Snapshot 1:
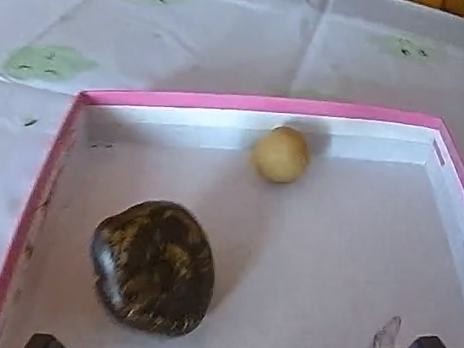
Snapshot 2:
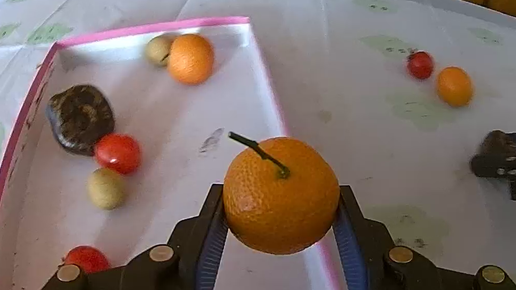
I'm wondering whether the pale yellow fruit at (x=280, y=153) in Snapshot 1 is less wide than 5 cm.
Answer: Yes
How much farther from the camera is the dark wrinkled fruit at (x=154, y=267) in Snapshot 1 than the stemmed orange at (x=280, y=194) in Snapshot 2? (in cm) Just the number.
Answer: 8.0
